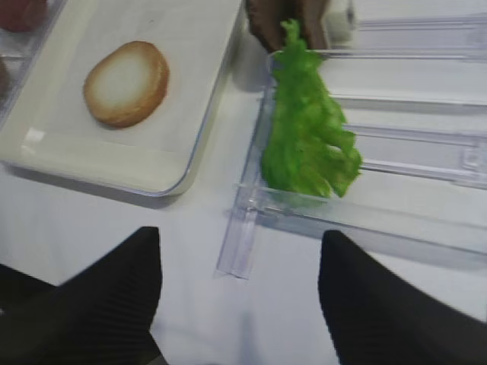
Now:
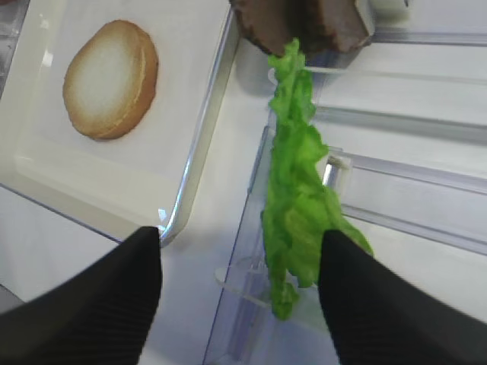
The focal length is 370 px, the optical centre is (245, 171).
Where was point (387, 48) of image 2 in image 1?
[340, 59]
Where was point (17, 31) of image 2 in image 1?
[31, 52]
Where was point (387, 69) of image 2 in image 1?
[340, 71]
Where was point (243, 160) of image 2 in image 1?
[239, 134]
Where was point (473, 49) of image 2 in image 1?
[392, 58]
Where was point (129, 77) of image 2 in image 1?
[147, 78]
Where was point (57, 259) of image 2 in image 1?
[60, 230]
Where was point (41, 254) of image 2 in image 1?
[42, 228]
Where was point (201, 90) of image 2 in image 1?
[205, 89]
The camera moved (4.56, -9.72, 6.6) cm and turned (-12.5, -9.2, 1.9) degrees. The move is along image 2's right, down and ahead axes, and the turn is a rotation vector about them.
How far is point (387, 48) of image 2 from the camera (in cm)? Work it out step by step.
Same point in image 1: (340, 59)
Lens distortion: small
With the camera's turn undone = (340, 59) rotated by (12.5, 9.2, -1.9) degrees = (415, -52)
Shift in y = -52 - 48 = -100 px
Pixels from centre = -52 - 171 = -223 px
Depth = (focal length * move down - pixels from centre * move ahead) / shift = (370 * (-9.72) - (-223) * 6.6) / (-100) = (-3596.4 - (-1471.8)) / (-100) = -2124.6 / (-100) = 21.2 cm
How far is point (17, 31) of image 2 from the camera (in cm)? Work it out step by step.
Same point in image 1: (31, 52)
Lens distortion: small
With the camera's turn undone = (31, 52) rotated by (12.5, 9.2, -1.9) degrees = (83, -25)
Shift in x = 83 - 17 = 66 px
Pixels from centre = 83 - 245 = -162 px
Depth = (focal length * move right - pixels from centre * move ahead) / shift = (370 * 4.56 - (-162) * 6.6) / 66 = (1687.2 - (-1069.2)) / 66 = 2756.4 / 66 = 41.8 cm
